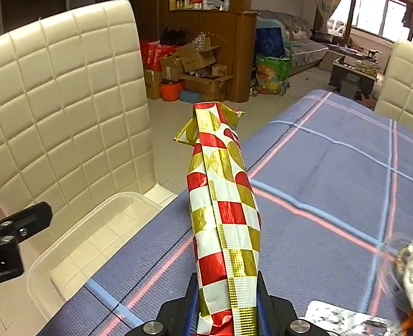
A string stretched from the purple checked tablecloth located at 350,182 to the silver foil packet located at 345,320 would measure 18.7 centimetres.
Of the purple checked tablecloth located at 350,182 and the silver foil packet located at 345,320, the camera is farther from the purple checked tablecloth.
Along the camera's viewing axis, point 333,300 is 15.2 centimetres out.
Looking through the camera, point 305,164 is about 28.4 centimetres away.
